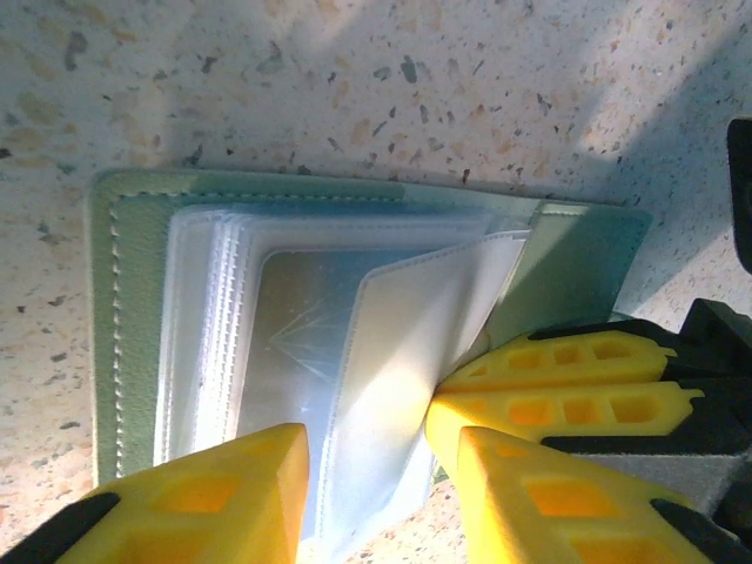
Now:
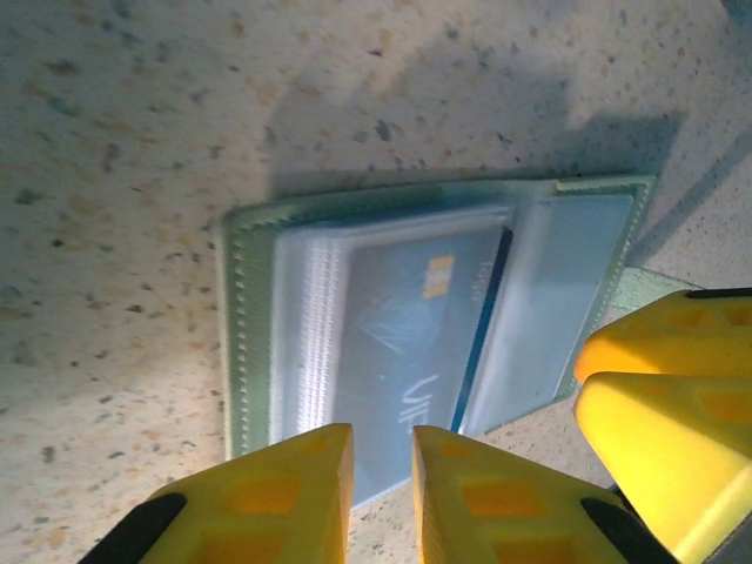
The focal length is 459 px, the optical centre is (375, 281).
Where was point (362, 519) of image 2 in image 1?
hidden
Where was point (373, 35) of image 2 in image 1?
out of view
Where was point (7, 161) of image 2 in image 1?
out of view
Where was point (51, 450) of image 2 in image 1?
out of view
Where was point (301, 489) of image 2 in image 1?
on the gripper
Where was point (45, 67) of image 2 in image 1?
out of view
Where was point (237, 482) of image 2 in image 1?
on the gripper
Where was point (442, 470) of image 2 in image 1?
on the gripper
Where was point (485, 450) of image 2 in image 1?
on the gripper
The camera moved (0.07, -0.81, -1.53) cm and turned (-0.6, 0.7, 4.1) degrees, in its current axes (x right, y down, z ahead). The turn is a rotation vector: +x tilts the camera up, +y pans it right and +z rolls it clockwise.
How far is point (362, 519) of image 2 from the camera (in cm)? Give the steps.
Match in image 1: hidden, so can't triangulate
Depth ≈ 17.2 cm
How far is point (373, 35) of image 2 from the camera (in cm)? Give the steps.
Match in image 1: out of view, so can't triangulate
Depth ≈ 9.1 cm
